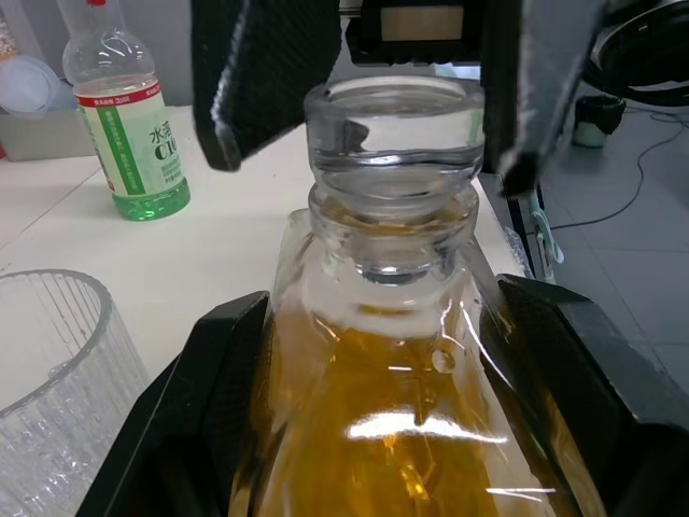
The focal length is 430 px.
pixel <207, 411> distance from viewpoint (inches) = 2.3
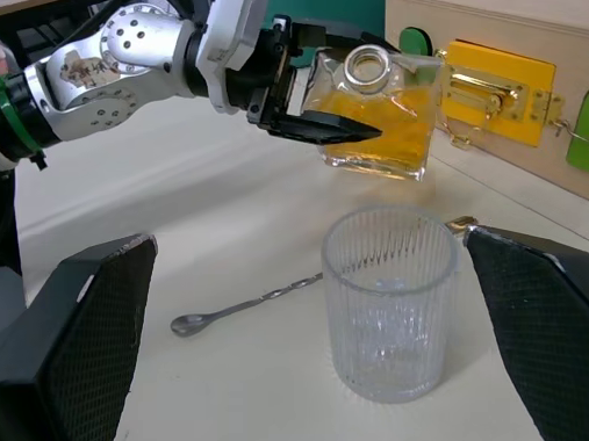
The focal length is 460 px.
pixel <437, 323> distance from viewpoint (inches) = 9.1
